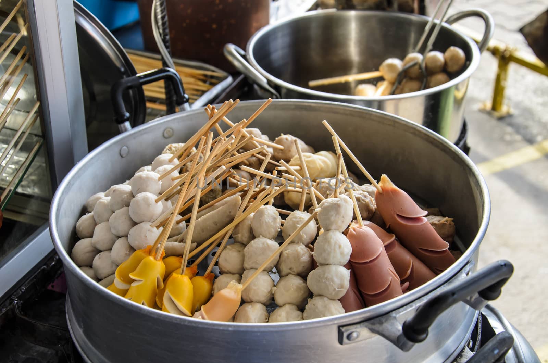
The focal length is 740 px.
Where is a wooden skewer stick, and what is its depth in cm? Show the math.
Pixel: (178, 205)
Endpoints: (157, 259), (208, 138)
Size in the image = sqrt((208 - 157)^2 + (259 - 138)^2) = 131 px
Real size ≈ 11.1 cm
Distance = focal length * real size / size in the image = 740 * 11.1 / 131 = 62.7 cm
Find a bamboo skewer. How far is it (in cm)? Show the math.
Pixel: (233, 227)
Endpoints: (206, 275), (270, 154)
Size in the image = sqrt((270 - 206)^2 + (275 - 154)^2) = 137 px
Real size ≈ 12.2 cm
Distance = focal length * real size / size in the image = 740 * 12.2 / 137 = 65.9 cm
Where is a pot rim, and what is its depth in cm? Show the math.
Pixel: (276, 326)
Endpoints: (52, 240), (486, 227)
Size in the image = sqrt((486 - 52)^2 + (240 - 227)^2) = 434 px
Real size ≈ 33.0 cm
Distance = focal length * real size / size in the image = 740 * 33.0 / 434 = 56.3 cm
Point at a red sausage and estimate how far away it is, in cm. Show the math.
Pixel: (412, 227)
Endpoints: (379, 183), (445, 268)
Size in the image = sqrt((445 - 379)^2 + (268 - 183)^2) = 108 px
Real size ≈ 9.9 cm
Distance = focal length * real size / size in the image = 740 * 9.9 / 108 = 67.8 cm
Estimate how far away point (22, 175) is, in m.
0.778
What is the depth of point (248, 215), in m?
0.658
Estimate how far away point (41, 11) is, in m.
0.703
